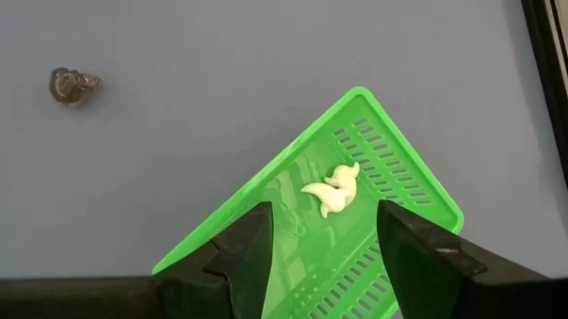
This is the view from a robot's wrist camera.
Quick one: depth of the green tray near (391, 164)? Roughly is fine.
Answer:
approx. 20 centimeters
aim check on the green tray near (391, 164), tolerance 2 centimeters
Write 1 for yes and 0 for no.
Answer:
0
